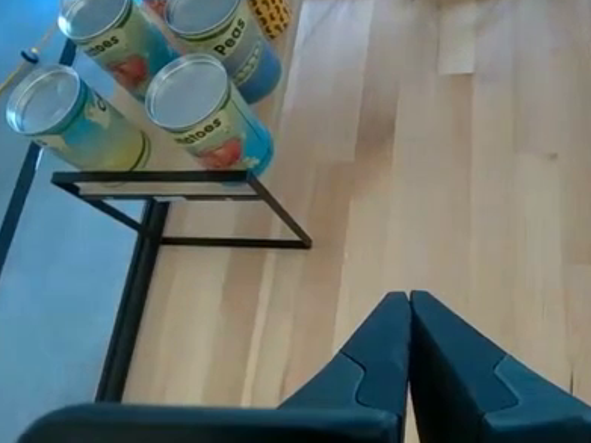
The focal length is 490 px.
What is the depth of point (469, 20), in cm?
64.4
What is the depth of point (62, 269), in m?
1.661
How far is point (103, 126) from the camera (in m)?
0.425
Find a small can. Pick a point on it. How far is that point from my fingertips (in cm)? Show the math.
Where the fingertips would meet: at (404, 313), depth: about 11.0 cm
Small can: at (58, 114), depth: about 39.6 cm
Forward = object depth - fingertip depth = 39.6 - 11.0 = 28.6 cm
Right of the fingertips: about -25.6 cm
Down from the fingertips: about -11.1 cm
Straight-line distance = sqrt(forward^2 + right^2 + down^2) = sqrt(28.6^2 + (-25.6)^2 + (-11.1)^2) = 40.0 cm
